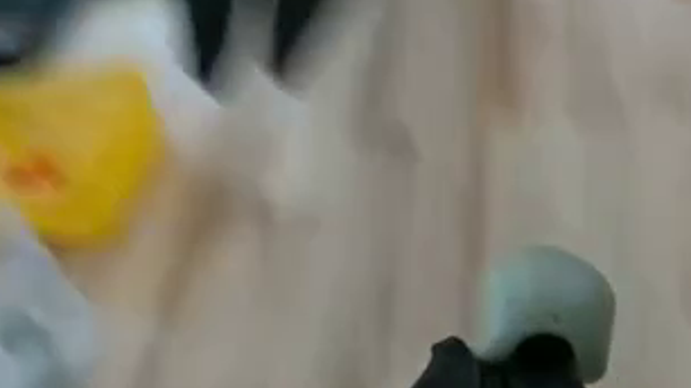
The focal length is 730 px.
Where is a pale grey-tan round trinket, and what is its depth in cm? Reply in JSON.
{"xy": [549, 310], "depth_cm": 10.2}
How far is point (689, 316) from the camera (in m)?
0.303
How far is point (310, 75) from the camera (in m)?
0.500
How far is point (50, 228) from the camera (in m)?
0.425
